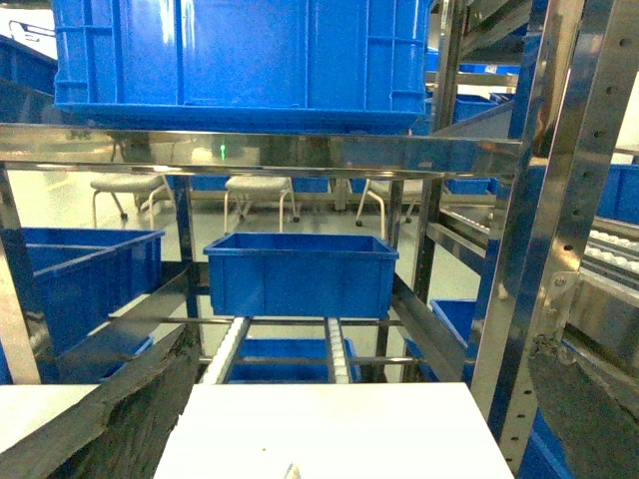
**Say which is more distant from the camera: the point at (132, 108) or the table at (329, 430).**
table at (329, 430)

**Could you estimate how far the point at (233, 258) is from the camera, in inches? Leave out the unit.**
38.0

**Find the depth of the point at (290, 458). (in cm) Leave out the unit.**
45.3

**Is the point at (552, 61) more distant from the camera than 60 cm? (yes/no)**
no

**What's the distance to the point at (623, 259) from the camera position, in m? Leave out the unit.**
0.771

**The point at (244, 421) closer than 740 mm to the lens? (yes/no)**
yes

